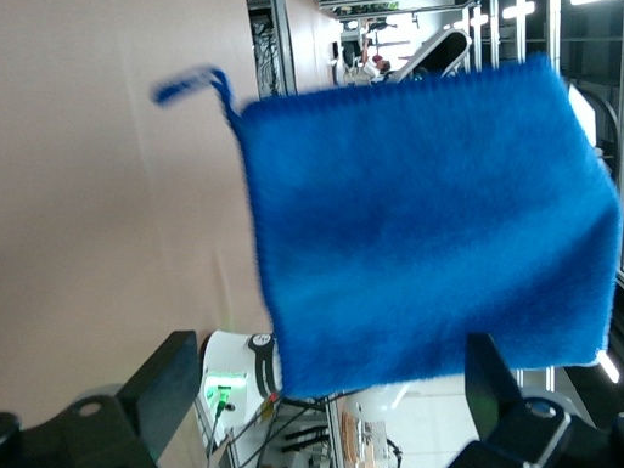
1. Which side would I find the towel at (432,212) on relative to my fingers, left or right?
right
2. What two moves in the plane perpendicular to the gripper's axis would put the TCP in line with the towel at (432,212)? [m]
right 0.039m, then up 0.048m
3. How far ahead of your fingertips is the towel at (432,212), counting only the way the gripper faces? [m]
about 0.033m
